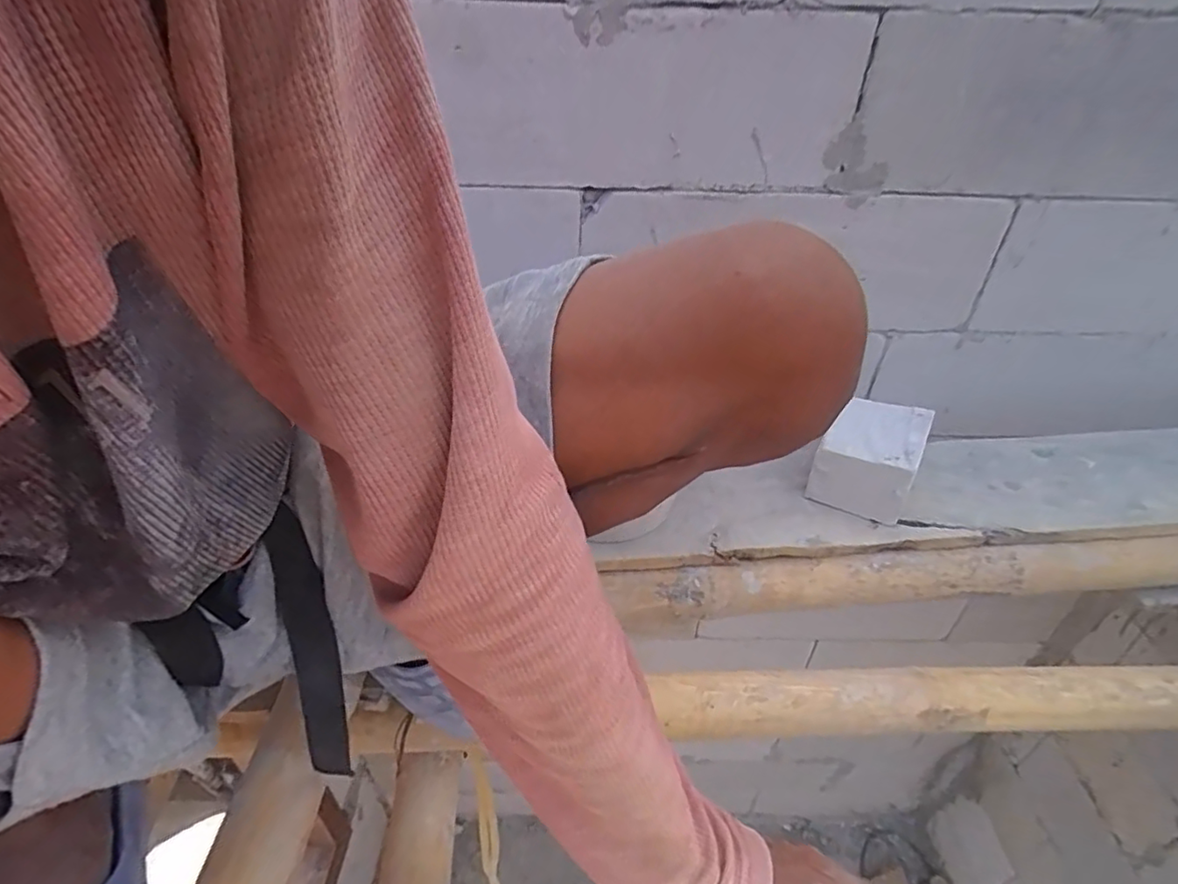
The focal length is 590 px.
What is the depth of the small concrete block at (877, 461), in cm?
70.2
